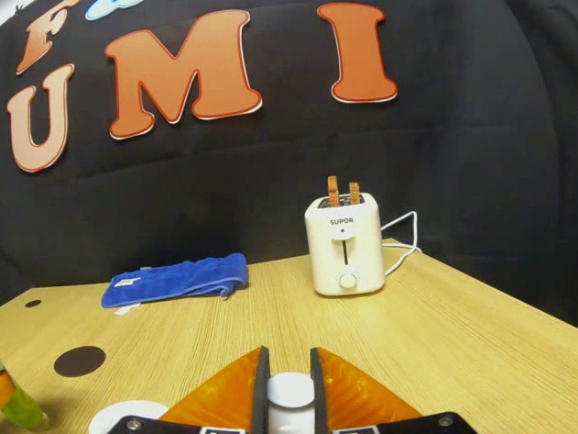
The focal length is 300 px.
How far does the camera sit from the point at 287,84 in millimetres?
582

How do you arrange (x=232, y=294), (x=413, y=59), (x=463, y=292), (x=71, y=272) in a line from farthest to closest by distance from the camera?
1. (x=71, y=272)
2. (x=413, y=59)
3. (x=232, y=294)
4. (x=463, y=292)

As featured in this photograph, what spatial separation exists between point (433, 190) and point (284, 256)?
401 mm

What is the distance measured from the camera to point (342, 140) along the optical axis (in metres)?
0.62

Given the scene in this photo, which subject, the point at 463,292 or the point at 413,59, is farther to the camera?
the point at 413,59

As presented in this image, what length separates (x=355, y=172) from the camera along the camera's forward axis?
635mm

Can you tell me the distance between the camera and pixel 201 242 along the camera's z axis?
65.1 cm

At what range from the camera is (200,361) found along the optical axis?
1.004 ft

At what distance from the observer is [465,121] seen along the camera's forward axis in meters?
0.56

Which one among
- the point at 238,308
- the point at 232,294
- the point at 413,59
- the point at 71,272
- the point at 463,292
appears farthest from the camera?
the point at 71,272

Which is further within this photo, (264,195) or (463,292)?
(264,195)

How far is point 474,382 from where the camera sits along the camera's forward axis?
7.27 inches

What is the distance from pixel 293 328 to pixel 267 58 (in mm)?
601

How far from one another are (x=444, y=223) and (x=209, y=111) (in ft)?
2.05

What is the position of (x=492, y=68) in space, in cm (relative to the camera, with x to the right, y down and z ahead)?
(47.1, -39.1, 47.8)

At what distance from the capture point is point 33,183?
573 millimetres

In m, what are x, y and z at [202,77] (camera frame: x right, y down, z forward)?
(-0.189, -0.350, 0.565)

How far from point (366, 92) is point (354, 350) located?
576 mm

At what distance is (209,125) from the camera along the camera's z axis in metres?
0.59

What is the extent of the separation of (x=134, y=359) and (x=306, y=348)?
0.750 ft

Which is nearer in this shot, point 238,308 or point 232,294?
point 238,308

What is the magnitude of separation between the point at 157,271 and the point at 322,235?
16.39 inches

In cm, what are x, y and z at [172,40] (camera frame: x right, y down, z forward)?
(-27.1, -47.1, 53.9)
